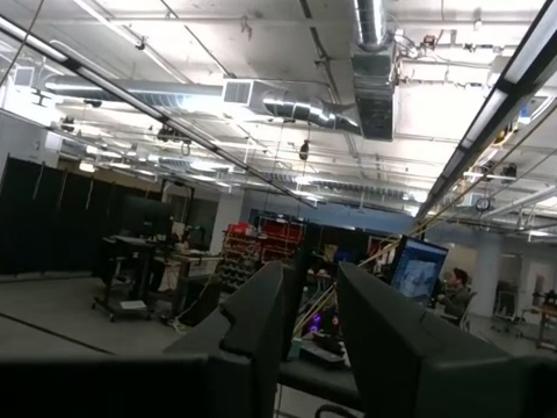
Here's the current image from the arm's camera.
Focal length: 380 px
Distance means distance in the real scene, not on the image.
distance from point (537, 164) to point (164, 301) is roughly 496 centimetres
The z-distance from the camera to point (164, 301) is 487 centimetres.
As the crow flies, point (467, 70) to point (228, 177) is 350 centimetres.
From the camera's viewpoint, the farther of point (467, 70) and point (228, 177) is point (228, 177).
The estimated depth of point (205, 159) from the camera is 562 centimetres.
